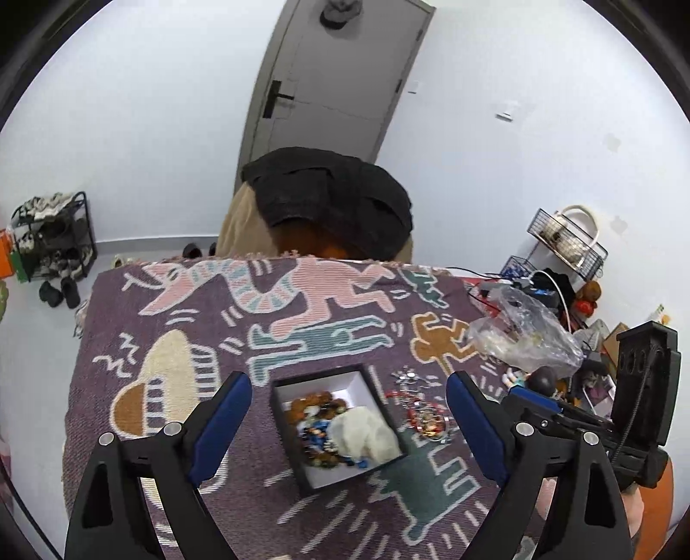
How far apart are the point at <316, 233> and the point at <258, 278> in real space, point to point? 33.1 cm.
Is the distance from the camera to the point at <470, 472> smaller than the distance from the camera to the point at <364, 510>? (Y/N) N.
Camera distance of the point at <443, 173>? 115.6 cm.
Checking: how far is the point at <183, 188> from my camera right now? 126.1 cm.
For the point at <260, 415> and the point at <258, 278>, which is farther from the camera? The point at <258, 278>.
